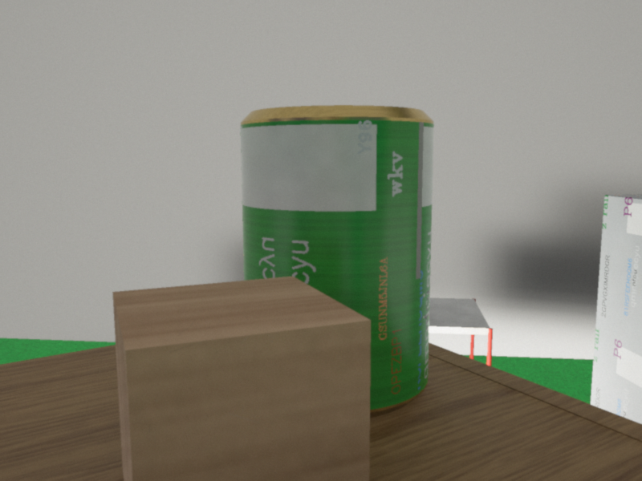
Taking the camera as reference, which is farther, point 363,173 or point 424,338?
point 424,338

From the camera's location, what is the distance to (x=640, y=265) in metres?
0.51

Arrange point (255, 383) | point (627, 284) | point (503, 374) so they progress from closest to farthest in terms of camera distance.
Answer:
point (255, 383), point (503, 374), point (627, 284)

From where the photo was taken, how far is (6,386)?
237 mm

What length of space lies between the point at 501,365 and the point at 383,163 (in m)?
4.52

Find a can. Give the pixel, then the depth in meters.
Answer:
(348,223), 0.191 meters

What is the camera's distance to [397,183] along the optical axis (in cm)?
19.5

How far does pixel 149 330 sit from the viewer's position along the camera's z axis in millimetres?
128

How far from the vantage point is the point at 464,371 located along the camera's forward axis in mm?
251

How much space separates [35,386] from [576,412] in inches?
8.36

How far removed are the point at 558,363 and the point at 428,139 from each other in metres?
4.68

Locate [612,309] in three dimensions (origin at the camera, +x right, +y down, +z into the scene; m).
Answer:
(0.281, 0.067, 0.554)

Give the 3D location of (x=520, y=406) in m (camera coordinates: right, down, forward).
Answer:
(0.075, 0.062, 0.217)

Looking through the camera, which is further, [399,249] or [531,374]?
[531,374]

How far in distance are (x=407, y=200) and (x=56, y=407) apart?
15.2cm

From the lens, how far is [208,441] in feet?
0.41

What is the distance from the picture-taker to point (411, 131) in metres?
0.20

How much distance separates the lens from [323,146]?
0.616 feet
